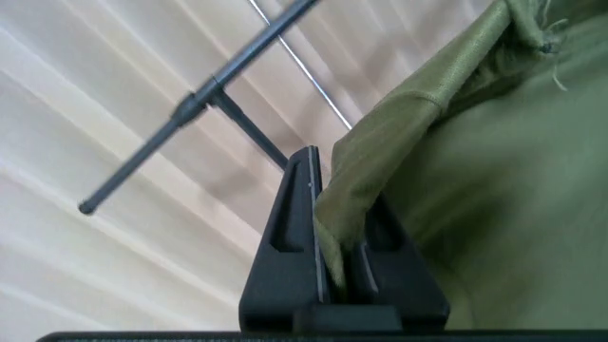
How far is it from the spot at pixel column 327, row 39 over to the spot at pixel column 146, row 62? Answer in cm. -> roughly 35.2 cm
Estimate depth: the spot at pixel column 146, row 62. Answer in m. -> roughly 0.582 m
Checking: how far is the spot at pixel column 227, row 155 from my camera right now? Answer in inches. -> roughly 27.4 in
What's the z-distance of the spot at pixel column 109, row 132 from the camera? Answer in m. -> roughly 0.642 m
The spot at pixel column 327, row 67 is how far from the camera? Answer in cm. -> roughly 64.6 cm
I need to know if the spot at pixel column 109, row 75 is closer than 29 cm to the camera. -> nope
